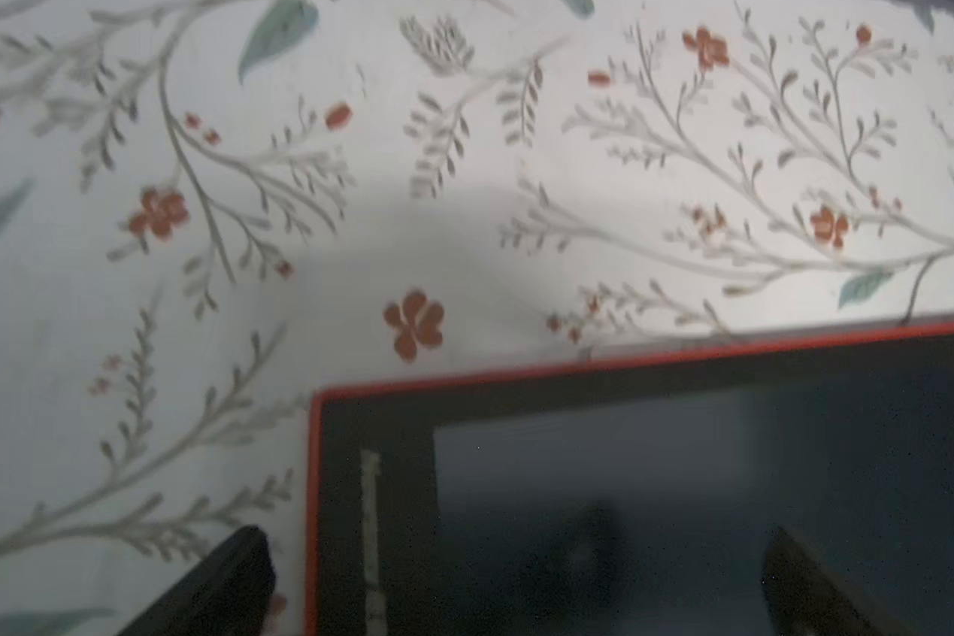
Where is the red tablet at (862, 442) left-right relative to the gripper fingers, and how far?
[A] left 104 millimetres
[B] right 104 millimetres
B
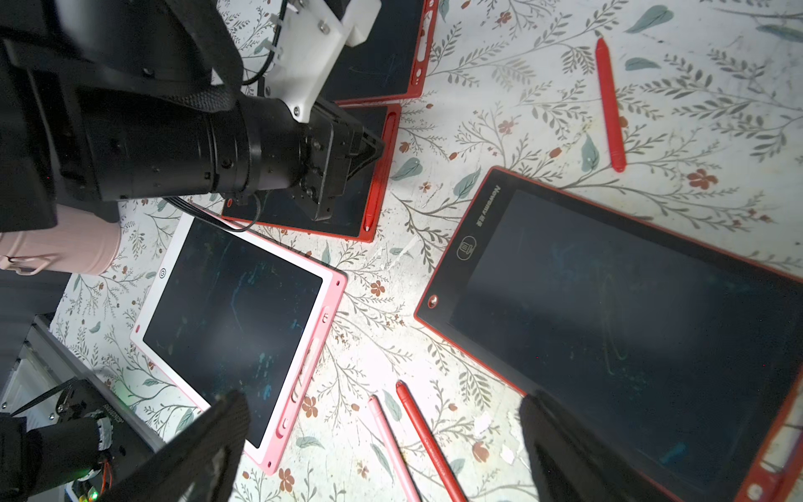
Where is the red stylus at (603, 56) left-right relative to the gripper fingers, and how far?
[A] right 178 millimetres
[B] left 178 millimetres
A
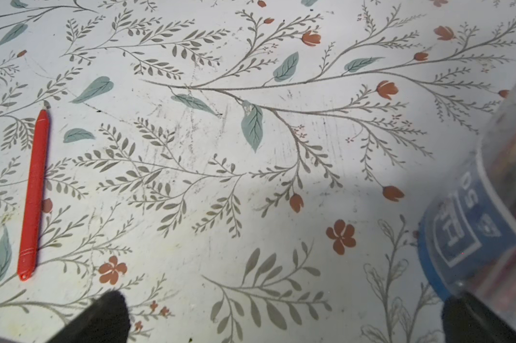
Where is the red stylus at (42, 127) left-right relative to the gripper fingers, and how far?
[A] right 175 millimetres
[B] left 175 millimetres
B
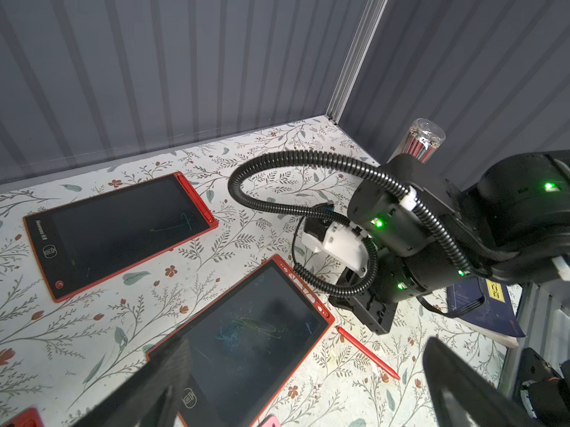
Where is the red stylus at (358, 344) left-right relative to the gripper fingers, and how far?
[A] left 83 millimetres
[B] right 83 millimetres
B
